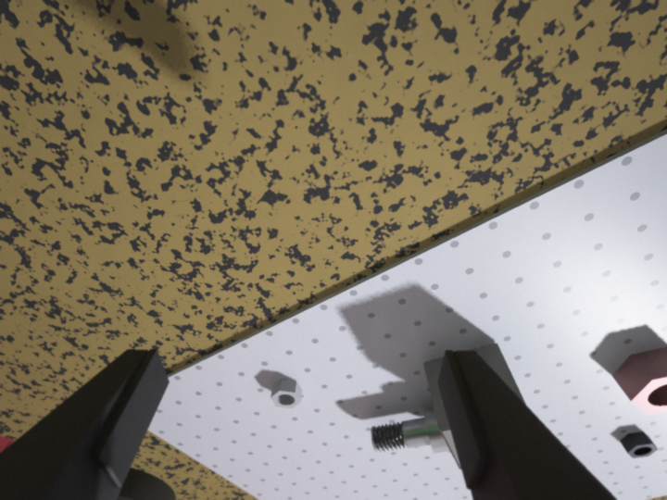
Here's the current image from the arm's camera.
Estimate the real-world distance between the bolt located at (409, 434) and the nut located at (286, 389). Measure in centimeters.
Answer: 8.0 cm.
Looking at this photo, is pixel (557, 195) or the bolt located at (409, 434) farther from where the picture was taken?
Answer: The bolt located at (409, 434).
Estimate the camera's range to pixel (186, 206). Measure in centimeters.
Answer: 16.1 cm.
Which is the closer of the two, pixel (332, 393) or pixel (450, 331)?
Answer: Pixel (450, 331).
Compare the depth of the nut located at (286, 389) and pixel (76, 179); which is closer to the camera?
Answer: Pixel (76, 179).
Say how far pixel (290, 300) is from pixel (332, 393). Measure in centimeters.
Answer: 7.7 cm.
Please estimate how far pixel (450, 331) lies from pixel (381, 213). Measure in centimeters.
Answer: 8.1 cm.
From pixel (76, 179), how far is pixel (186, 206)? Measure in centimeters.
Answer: 4.6 cm.
